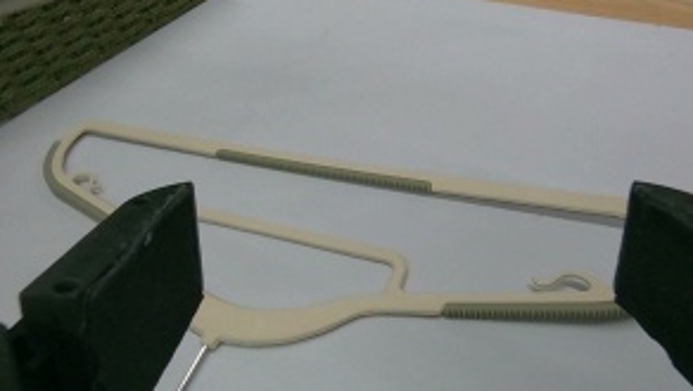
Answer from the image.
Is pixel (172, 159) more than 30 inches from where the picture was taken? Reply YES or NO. NO
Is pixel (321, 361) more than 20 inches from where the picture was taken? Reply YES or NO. NO
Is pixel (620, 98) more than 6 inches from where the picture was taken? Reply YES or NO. YES
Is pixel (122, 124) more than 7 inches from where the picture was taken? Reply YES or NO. YES
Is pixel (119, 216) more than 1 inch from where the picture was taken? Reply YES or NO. YES
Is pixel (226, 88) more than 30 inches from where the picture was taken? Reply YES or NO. NO
